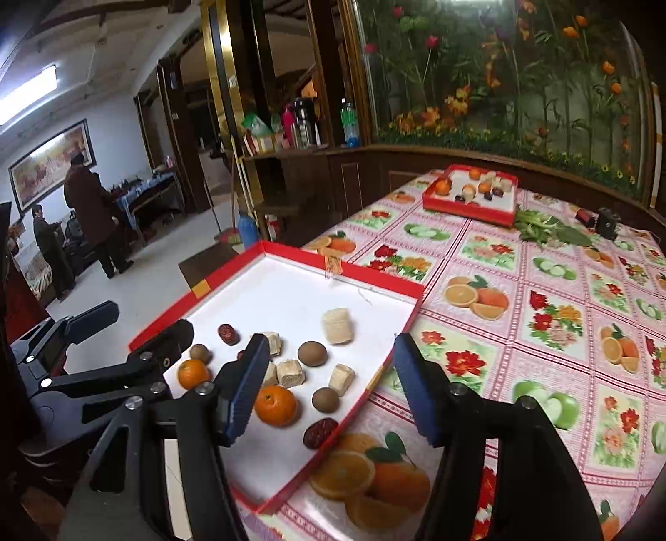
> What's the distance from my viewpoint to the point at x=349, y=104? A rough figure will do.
1.3 meters.
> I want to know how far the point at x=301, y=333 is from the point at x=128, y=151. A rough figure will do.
5.0 meters.
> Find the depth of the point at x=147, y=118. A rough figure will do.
3.0 meters.
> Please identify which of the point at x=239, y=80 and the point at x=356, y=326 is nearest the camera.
The point at x=356, y=326.
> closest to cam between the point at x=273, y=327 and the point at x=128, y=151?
The point at x=273, y=327.
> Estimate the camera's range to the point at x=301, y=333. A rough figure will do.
0.3 meters.
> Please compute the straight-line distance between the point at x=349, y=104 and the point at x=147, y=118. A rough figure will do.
4.1 meters.
